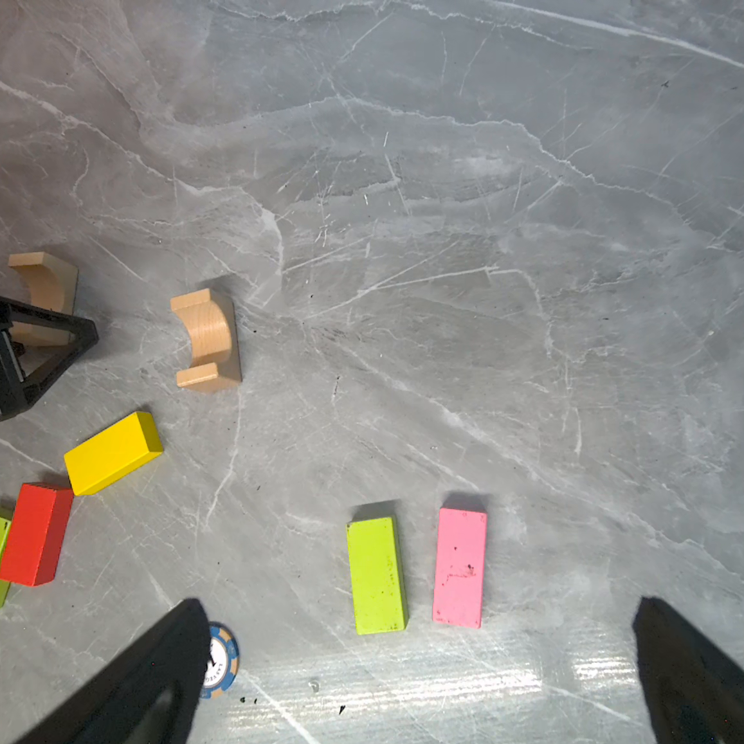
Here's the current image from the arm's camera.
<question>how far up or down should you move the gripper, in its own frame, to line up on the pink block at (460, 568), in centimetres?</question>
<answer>down by 12.1</answer>
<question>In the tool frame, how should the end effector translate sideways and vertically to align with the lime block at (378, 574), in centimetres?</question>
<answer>left by 2.3; down by 12.9</answer>
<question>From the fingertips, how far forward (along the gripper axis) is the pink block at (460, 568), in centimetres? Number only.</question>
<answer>11.6</answer>
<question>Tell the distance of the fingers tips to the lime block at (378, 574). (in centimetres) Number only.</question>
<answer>17.8</answer>
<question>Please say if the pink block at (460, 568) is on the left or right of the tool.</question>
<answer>right</answer>
